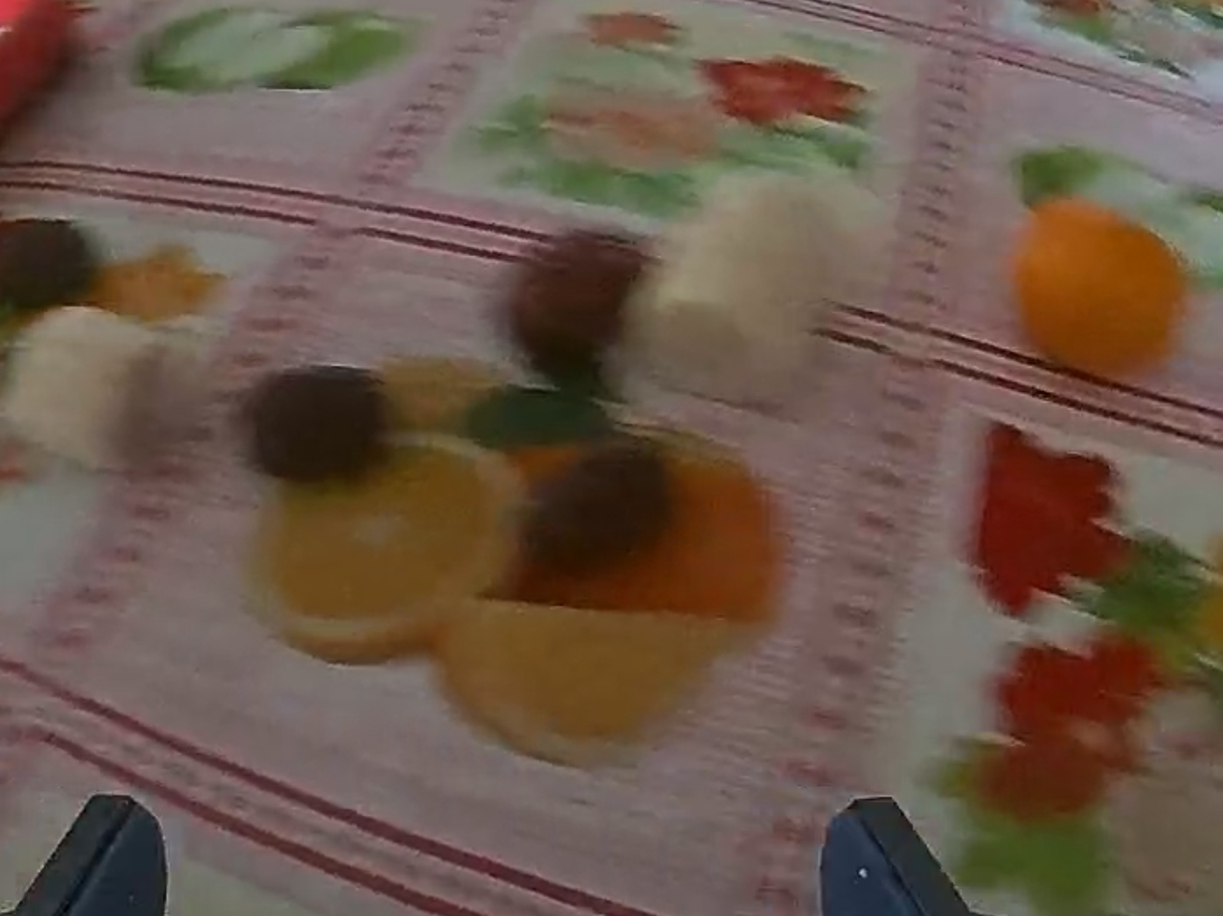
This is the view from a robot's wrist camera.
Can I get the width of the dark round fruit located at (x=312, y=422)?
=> approximately 2.4 cm
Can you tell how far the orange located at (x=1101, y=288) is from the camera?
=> approximately 16.5 cm
